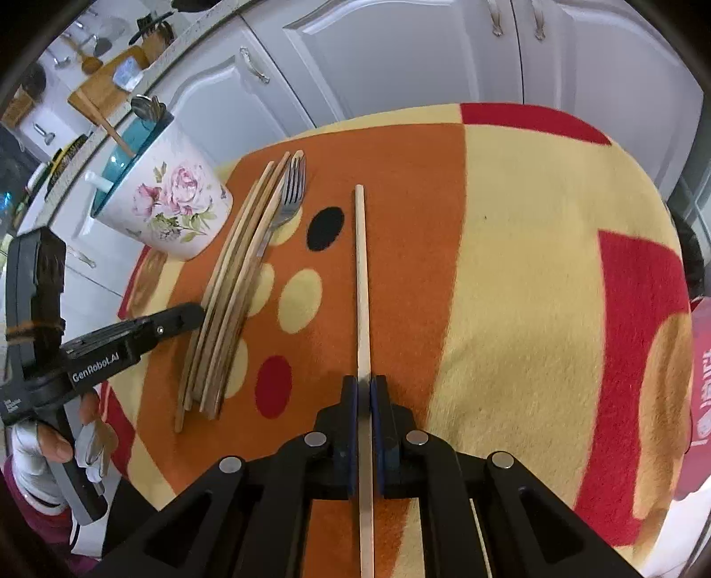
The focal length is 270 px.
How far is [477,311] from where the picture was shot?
0.398 ft

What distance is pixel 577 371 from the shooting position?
0.305 feet

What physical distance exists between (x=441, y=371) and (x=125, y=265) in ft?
2.627

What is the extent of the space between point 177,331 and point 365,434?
145 mm

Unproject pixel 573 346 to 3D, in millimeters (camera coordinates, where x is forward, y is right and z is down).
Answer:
(97, 100, 14)

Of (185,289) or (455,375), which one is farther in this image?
(185,289)

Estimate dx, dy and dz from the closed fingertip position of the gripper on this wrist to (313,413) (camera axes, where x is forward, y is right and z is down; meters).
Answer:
(0.004, -0.024, 0.014)

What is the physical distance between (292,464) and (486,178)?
0.593ft

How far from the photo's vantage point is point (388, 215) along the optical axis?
16.1 centimetres

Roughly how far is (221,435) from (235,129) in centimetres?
71.4

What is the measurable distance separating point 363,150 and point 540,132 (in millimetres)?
148

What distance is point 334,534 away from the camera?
10.5 cm

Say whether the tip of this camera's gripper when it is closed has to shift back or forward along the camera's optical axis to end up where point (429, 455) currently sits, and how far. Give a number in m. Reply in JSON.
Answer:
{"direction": "back", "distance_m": 0.058}

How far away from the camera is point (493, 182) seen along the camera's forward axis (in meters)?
0.142

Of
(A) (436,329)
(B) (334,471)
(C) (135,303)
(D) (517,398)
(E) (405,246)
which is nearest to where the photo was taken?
(B) (334,471)

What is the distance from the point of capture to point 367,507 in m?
0.104

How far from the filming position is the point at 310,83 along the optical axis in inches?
15.62

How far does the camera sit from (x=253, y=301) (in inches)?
7.00

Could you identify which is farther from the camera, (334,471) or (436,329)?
(436,329)

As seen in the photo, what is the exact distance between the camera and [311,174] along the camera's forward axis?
0.684ft

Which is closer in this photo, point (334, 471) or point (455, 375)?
point (334, 471)

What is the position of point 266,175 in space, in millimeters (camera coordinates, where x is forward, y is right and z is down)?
(230, -88, -136)

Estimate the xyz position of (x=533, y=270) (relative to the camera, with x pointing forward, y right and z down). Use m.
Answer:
(0.117, 0.089, -0.023)

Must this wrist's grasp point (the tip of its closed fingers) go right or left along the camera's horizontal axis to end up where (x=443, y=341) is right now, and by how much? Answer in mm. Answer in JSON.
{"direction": "right", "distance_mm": 39}

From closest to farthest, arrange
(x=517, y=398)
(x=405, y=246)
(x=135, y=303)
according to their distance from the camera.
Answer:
1. (x=517, y=398)
2. (x=405, y=246)
3. (x=135, y=303)

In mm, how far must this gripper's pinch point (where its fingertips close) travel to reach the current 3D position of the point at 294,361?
43

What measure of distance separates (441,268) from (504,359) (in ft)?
0.185
